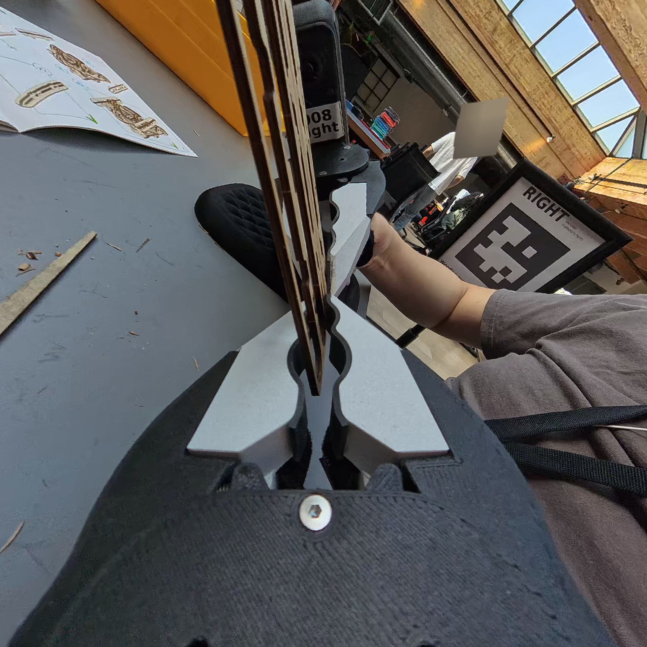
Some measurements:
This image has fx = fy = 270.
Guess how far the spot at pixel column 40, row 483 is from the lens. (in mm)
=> 92 mm
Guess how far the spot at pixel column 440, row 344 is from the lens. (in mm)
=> 2811 mm
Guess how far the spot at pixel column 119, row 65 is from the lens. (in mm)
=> 302 mm
